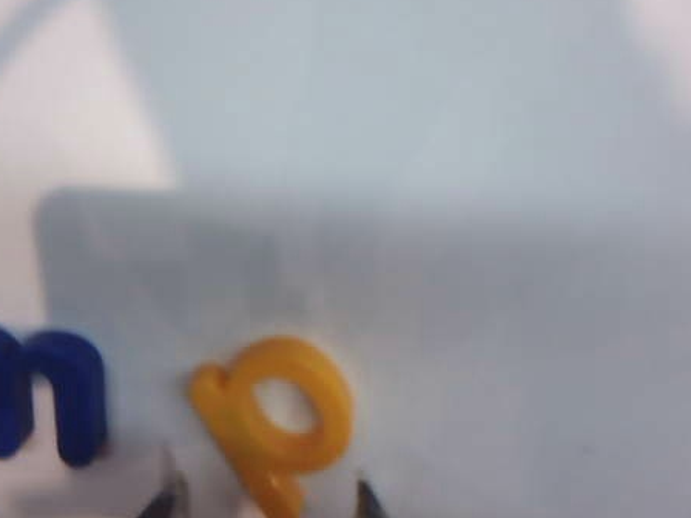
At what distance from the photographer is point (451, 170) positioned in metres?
0.102

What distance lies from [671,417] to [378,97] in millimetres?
70

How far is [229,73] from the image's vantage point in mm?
99

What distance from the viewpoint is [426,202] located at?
0.341 ft

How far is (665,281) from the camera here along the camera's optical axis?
107mm

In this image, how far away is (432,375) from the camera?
115 mm

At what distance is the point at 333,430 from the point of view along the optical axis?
11.5 centimetres

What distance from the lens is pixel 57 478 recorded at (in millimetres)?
128

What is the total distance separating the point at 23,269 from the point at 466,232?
0.070 metres

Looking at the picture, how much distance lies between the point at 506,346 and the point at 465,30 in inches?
1.94

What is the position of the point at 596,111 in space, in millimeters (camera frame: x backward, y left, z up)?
(-98, -35, 21)

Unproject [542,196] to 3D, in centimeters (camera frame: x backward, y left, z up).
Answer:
(-10.3, -2.9, 0.9)

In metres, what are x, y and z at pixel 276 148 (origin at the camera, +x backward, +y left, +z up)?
(-0.102, 0.010, 0.016)

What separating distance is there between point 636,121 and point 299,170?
0.048 meters

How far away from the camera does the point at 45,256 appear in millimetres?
111

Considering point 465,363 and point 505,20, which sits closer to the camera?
point 505,20

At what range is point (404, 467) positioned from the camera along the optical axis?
0.122 metres

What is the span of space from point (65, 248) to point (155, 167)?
21 mm

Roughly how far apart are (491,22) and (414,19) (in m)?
0.010
